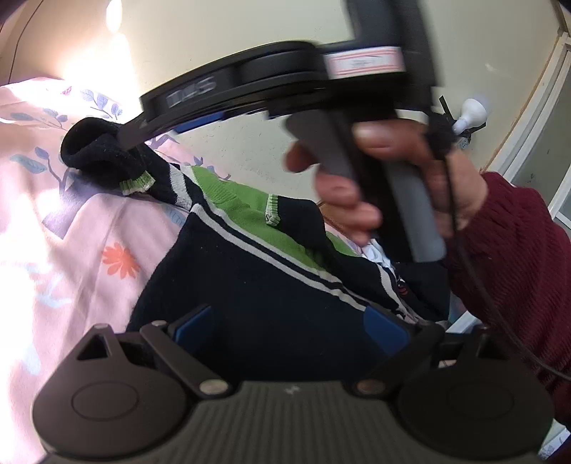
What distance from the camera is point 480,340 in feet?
0.238

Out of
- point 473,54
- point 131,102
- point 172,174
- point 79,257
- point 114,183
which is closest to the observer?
point 79,257

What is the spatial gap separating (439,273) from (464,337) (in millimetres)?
556

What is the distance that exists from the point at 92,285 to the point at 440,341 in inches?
7.15

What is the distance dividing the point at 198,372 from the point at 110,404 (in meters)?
0.028

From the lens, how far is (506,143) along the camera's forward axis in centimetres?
66.6

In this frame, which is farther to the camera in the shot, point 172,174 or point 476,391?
point 172,174

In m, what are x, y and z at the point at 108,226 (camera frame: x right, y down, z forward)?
(-0.144, -0.015, 0.173)

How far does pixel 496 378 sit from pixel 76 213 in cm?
25.5

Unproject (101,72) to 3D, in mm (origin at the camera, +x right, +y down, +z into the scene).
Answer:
(-338, -308, 306)

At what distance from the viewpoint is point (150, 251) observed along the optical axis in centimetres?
19.0

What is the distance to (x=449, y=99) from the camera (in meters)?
0.538

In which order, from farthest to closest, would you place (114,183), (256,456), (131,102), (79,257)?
(131,102)
(114,183)
(79,257)
(256,456)

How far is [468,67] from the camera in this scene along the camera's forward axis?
48.5 centimetres

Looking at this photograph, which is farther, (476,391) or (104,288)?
(104,288)

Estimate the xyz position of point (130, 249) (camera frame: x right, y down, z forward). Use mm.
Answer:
(-122, 3, 175)

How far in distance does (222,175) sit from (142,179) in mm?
282

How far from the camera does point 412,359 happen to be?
6.9 centimetres

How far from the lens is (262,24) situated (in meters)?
0.352

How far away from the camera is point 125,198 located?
21.5 cm

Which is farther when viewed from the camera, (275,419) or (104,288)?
(104,288)

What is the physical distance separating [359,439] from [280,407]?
0.064 feet

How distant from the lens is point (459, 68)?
0.485 meters
